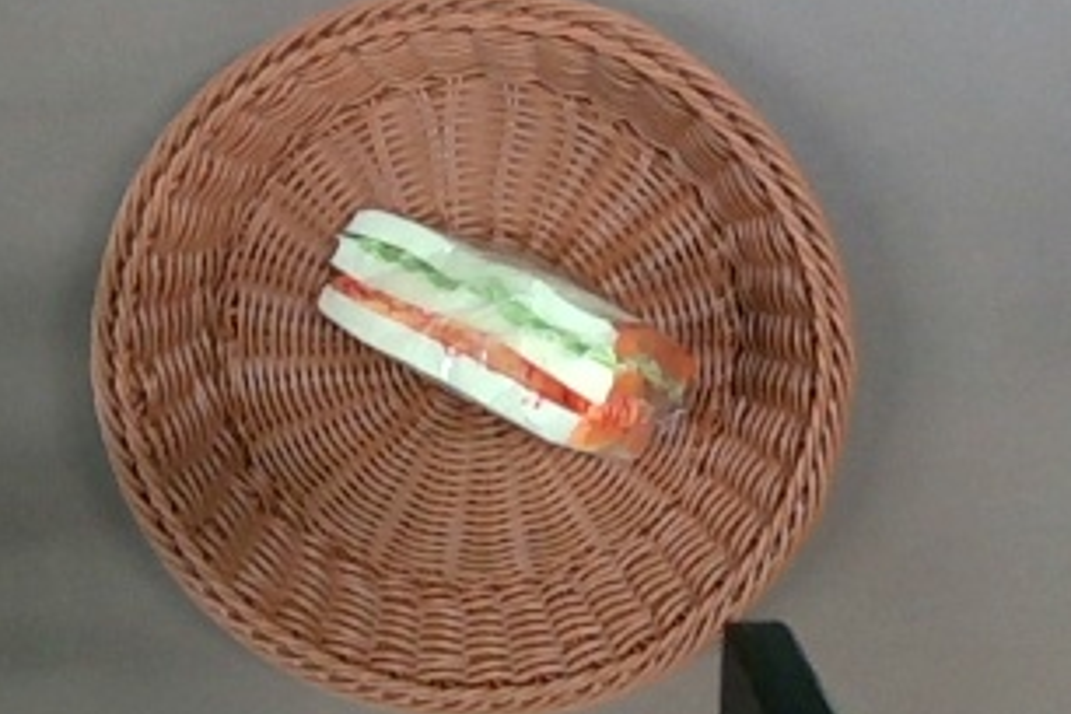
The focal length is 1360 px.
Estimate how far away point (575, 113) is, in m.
0.547
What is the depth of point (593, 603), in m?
0.567
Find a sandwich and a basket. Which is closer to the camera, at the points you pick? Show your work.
Sandwich: pixel (509, 330), depth ≈ 47.0 cm
Basket: pixel (285, 526), depth ≈ 57.6 cm
Comparison: 47.0 < 57.6
Answer: sandwich
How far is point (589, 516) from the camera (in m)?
0.574
